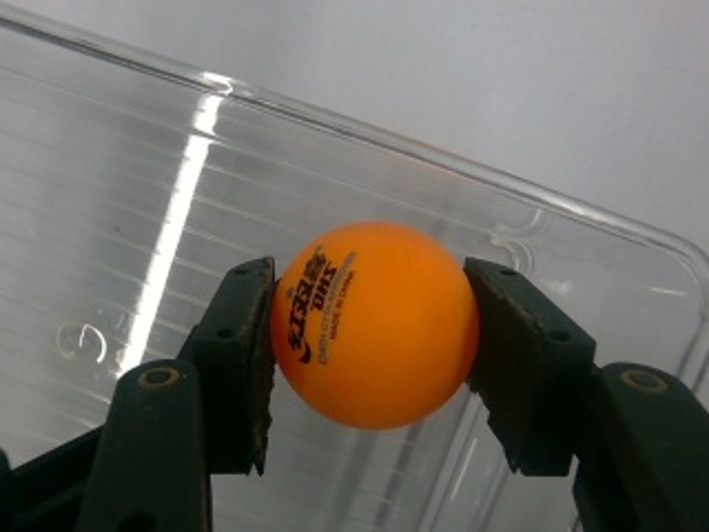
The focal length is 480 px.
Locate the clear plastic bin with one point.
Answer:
(25, 222)

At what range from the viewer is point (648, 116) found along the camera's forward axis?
0.15m

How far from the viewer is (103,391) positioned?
161 mm

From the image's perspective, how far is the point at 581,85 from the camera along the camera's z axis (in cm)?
14.9

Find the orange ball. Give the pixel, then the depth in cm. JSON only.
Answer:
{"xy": [373, 324], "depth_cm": 7.3}

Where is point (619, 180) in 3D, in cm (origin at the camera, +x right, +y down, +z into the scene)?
(8.1, -2.6, 15.2)

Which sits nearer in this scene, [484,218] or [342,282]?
[342,282]

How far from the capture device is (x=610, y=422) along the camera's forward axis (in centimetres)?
6.5

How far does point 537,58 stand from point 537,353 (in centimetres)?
11.1

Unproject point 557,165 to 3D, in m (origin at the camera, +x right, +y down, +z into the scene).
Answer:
(0.062, -0.031, 0.152)

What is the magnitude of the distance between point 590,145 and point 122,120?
0.483ft

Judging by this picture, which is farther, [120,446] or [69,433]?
[69,433]

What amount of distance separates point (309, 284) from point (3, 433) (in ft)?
0.51

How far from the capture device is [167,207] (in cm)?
15.3

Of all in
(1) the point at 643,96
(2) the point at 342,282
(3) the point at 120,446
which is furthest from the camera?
(1) the point at 643,96

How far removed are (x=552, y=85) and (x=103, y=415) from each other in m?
0.18

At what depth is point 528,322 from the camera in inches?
3.00

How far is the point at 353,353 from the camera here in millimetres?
72

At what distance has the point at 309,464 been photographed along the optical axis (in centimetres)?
16.2
